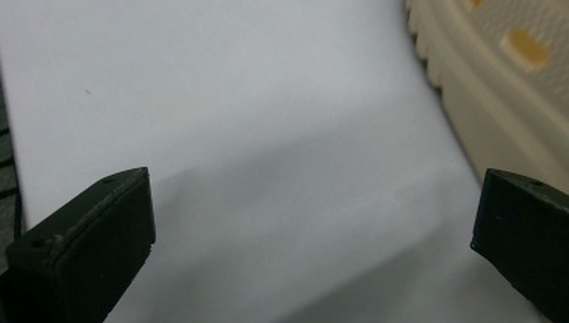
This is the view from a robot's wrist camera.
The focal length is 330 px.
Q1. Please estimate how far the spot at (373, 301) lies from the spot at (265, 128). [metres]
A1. 0.079 m

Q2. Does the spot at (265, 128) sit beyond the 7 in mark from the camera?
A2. no

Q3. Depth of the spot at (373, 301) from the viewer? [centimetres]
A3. 11.5 cm

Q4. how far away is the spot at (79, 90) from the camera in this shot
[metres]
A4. 0.147 m

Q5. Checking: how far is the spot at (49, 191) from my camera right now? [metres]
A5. 0.128 m

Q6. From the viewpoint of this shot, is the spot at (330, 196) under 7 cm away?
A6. no

